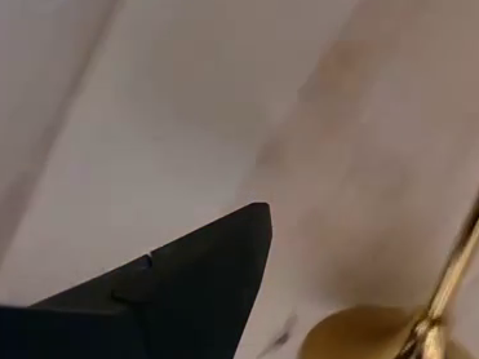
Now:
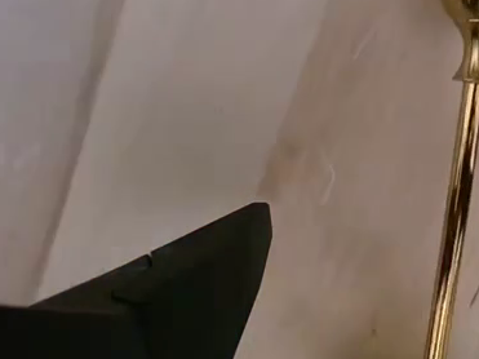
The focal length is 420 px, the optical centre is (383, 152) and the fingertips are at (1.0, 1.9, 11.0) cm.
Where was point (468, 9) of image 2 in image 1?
out of view
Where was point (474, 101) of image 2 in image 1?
out of view
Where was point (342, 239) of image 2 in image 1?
[371, 164]
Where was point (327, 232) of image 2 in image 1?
[358, 153]
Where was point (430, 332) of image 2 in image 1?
[439, 282]
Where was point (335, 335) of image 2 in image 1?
[338, 257]
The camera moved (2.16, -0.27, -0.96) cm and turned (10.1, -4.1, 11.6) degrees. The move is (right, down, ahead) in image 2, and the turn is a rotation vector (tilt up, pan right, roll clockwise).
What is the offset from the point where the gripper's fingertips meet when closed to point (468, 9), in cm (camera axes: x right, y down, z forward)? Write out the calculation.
In image 1: out of view, so can't triangulate
Depth by eye ~ 10.5 cm
Right of the camera = (x - centre x) * depth / focal length = (468 - 383) * 10.5 / 420 = 2.1 cm
Down from the camera = (y - centre y) * depth / focal length = (9 - 152) * 10.5 / 420 = -3.6 cm
Offset = (right, down, depth) - fingertips = (2.1, -3.6, 10.5) - (1.0, 1.9, 11.0) = (1.1, -5.5, -0.5) cm
If I closed now, would that point be between the fingertips? no
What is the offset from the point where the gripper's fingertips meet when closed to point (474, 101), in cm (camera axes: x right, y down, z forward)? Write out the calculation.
In image 1: out of view, so can't triangulate
Depth by eye ~ 11.3 cm
Right of the camera = (x - centre x) * depth / focal length = (474 - 383) * 11.3 / 420 = 2.4 cm
Down from the camera = (y - centre y) * depth / focal length = (101 - 152) * 11.3 / 420 = -1.4 cm
Offset = (right, down, depth) - fingertips = (2.4, -1.4, 11.3) - (1.0, 1.9, 11.0) = (1.4, -3.3, 0.3) cm
If I closed now, would that point be between the fingertips? no
